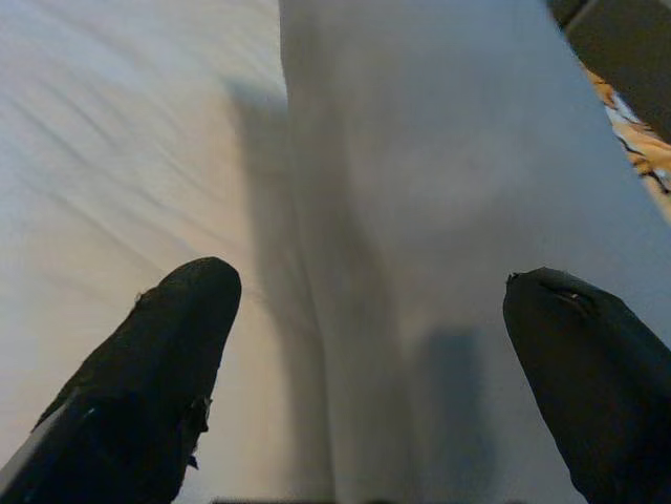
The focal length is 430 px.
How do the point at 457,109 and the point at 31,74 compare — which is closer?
the point at 457,109

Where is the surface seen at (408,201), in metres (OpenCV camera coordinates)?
(0.026, -0.020, 0.161)

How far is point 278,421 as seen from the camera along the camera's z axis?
221mm

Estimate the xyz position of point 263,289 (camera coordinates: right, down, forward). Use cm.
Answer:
(-4.5, 2.1, 26.4)

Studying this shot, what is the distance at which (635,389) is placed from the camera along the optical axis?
63mm

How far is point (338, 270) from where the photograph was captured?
182 mm

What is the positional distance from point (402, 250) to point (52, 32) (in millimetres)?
322

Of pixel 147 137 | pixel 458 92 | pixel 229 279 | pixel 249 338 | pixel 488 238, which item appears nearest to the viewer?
pixel 229 279

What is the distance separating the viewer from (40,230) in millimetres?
223

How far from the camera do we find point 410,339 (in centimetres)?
14.0

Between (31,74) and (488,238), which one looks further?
(31,74)

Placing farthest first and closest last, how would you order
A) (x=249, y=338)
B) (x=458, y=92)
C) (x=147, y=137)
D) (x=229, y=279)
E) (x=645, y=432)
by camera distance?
(x=147, y=137)
(x=249, y=338)
(x=458, y=92)
(x=229, y=279)
(x=645, y=432)

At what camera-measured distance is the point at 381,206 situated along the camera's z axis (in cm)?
16.5

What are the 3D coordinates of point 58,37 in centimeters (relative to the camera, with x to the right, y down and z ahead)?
(-20.3, -15.9, 31.0)

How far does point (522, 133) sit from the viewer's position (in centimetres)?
16.7

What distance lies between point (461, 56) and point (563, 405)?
155mm

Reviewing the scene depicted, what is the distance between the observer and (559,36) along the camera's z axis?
0.197m

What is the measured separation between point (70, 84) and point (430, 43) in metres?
0.246

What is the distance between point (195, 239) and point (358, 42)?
0.485ft

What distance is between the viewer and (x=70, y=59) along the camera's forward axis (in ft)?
0.995

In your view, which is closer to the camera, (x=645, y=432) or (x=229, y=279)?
(x=645, y=432)

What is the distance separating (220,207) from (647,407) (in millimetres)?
262

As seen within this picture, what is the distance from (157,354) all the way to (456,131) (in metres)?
0.142
